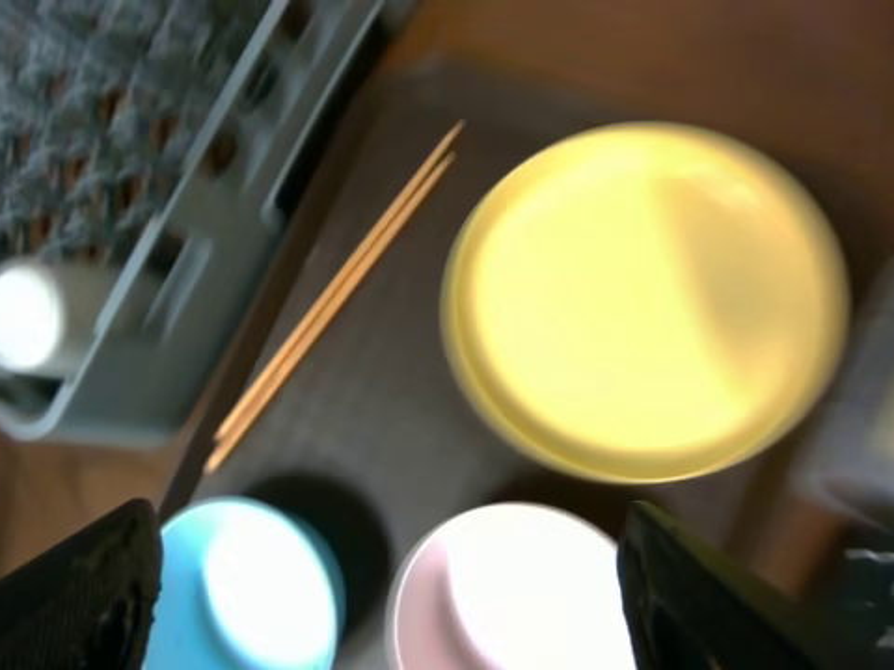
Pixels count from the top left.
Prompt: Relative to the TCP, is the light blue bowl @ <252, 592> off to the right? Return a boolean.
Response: False

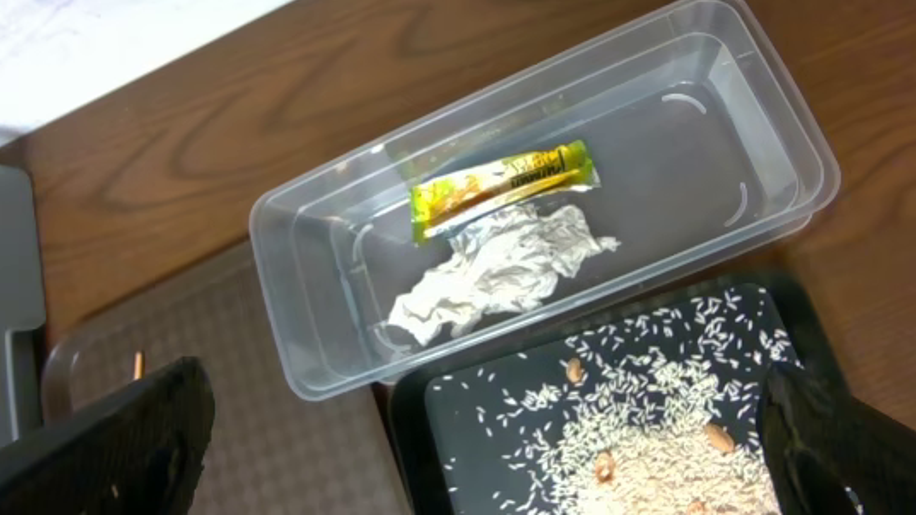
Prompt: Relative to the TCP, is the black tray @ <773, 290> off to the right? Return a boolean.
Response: True

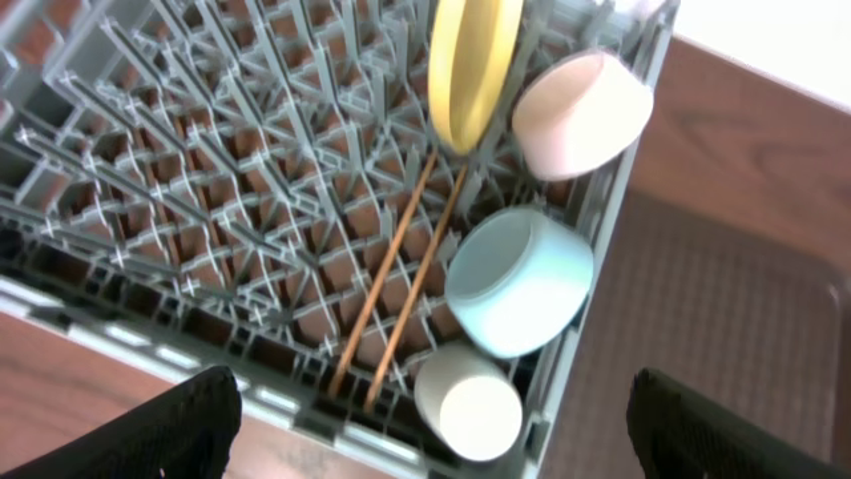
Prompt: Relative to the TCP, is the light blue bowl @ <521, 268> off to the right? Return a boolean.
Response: True

